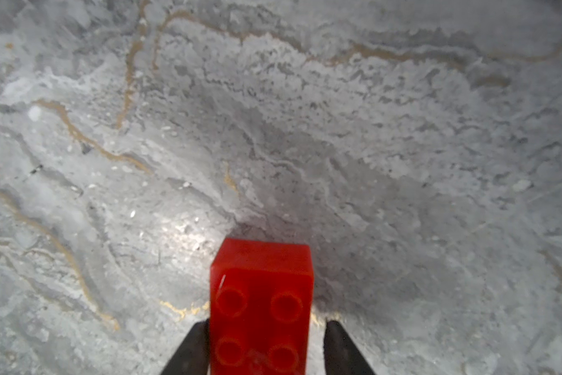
### Robot: what's my move to the red toy block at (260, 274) in my own frame, on all axes?
[A] left 3mm / up 28mm / back 1mm
[B] left 3mm / down 28mm / back 1mm
A

